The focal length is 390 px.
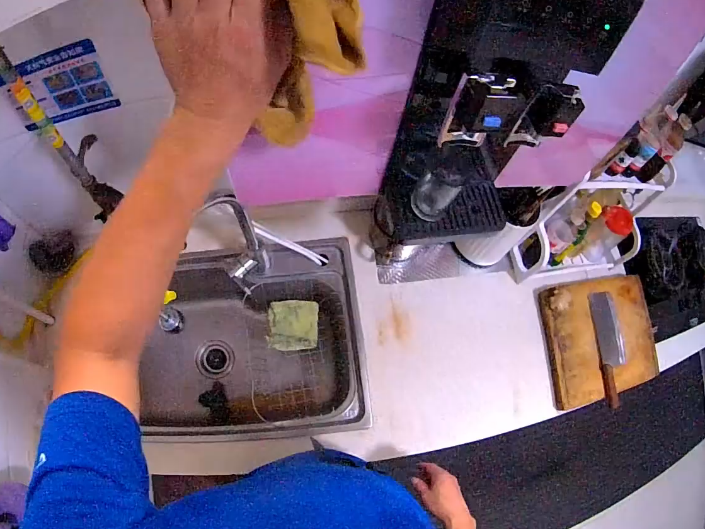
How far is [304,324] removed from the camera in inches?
36.84

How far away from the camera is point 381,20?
0.26 meters

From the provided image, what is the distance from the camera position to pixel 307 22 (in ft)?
0.62

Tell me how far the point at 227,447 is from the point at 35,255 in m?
0.67

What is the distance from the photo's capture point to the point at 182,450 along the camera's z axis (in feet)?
2.47

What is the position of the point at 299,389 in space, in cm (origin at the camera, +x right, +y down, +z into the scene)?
(-12.2, 30.4, 90.0)

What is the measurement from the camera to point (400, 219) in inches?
19.81

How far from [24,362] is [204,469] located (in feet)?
1.52

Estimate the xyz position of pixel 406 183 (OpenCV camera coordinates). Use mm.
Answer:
(71, -103, 488)

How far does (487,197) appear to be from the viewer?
511mm

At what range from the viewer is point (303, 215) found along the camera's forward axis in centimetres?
92.0

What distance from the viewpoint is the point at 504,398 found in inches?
33.29

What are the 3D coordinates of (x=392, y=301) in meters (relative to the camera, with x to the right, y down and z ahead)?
(0.094, 0.085, 0.902)

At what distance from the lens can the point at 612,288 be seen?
100.4 centimetres

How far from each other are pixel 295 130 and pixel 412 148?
184 mm
